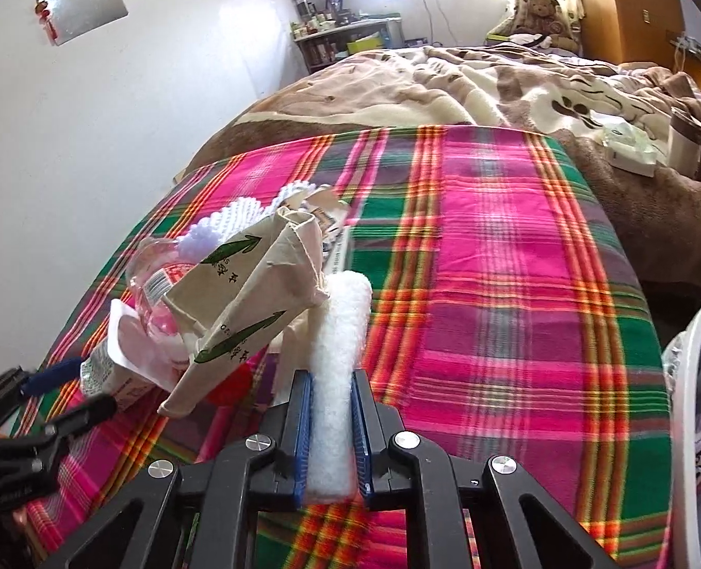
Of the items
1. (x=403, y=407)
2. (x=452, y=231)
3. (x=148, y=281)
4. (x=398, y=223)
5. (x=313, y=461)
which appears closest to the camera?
(x=313, y=461)

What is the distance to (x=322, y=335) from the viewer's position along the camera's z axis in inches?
4.64

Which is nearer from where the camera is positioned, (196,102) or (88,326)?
(88,326)

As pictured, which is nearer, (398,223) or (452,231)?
(452,231)

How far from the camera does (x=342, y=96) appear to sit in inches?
27.04

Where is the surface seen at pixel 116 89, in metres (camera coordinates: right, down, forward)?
(-0.917, -0.822, 0.844)

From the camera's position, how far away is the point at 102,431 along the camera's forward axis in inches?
6.63

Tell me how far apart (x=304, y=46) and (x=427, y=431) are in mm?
2568

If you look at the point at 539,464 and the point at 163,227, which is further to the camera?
the point at 163,227

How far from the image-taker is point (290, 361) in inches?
4.78

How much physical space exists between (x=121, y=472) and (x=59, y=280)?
1.12 meters

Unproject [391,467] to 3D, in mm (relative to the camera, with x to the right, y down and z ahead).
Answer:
(11, 45, 70)

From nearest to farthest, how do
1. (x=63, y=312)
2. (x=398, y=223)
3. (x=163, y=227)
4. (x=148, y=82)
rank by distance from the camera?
(x=398, y=223) < (x=163, y=227) < (x=63, y=312) < (x=148, y=82)

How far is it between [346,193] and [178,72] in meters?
1.46

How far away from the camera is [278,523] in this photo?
11.7 cm

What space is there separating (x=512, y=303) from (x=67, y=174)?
1326 millimetres

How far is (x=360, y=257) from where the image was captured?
228mm

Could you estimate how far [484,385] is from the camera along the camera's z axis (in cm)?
14.4

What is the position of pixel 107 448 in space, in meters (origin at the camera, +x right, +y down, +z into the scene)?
(-0.176, 0.119, 0.158)

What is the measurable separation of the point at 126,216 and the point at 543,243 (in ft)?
4.46

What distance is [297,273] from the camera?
0.366ft

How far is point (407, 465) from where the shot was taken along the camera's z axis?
0.07 meters

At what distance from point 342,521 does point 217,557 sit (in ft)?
0.32
